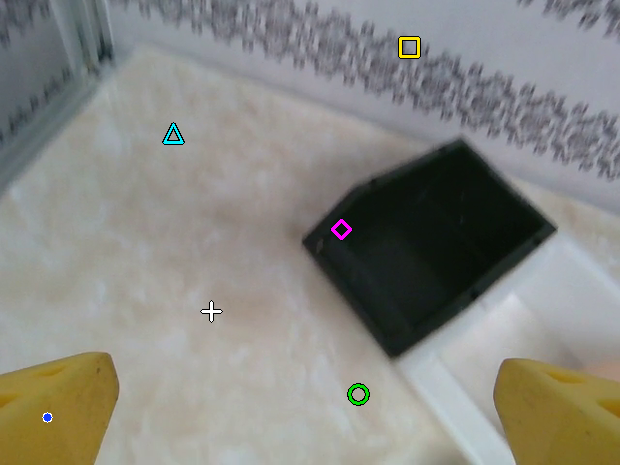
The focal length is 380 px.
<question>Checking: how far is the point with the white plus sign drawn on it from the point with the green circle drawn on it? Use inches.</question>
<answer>The segment joining the point with the white plus sign drawn on it and the point with the green circle drawn on it has a length of 5.2 in.</answer>
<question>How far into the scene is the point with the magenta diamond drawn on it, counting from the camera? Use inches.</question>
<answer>The point with the magenta diamond drawn on it is at a depth of 13.2 in.</answer>
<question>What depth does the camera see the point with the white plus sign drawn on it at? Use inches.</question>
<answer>From the viewpoint of this photo, the point with the white plus sign drawn on it is 11.9 in away.</answer>
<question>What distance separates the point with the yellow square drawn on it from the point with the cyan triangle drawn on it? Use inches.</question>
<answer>From the point with the yellow square drawn on it to the point with the cyan triangle drawn on it it is 10.1 in.</answer>
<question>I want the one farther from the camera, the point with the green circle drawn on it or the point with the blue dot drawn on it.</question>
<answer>Comparing how far the point with the green circle drawn on it and the point with the blue dot drawn on it are from the camera, the farther is the point with the green circle drawn on it.</answer>
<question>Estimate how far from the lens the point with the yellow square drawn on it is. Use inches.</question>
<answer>The point with the yellow square drawn on it has a depth from the camera of 15.2 in.</answer>
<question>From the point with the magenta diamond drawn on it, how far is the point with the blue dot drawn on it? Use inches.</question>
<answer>The distance from the point with the magenta diamond drawn on it to the point with the blue dot drawn on it is 11.0 in.</answer>
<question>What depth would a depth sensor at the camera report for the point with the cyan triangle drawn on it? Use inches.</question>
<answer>The photo places the point with the cyan triangle drawn on it at a depth of 15.3 in.</answer>
